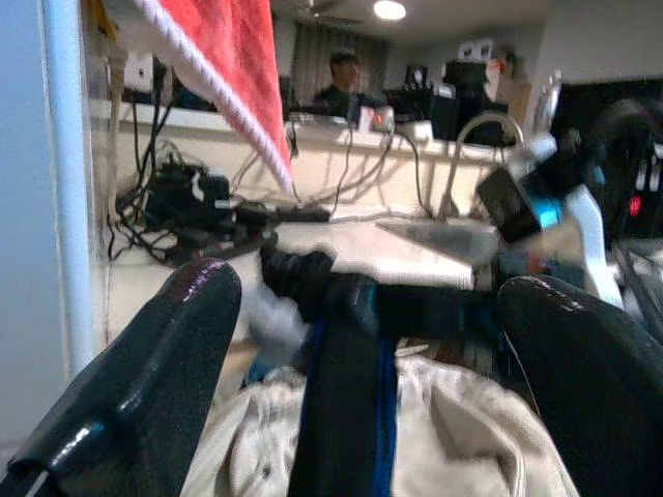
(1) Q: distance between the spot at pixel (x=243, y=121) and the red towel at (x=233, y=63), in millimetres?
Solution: Roughly 37 millimeters.
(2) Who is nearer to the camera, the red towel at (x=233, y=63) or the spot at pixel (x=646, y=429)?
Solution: The spot at pixel (x=646, y=429), it seems.
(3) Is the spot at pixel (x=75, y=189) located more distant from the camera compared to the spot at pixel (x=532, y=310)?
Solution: yes
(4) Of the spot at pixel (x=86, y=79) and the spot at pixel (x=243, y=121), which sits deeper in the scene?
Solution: The spot at pixel (x=243, y=121) is further away.
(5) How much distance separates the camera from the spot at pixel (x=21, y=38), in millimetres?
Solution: Roughly 170 millimeters.
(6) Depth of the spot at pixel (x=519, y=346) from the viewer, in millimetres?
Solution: It's roughly 92 millimeters from the lens.
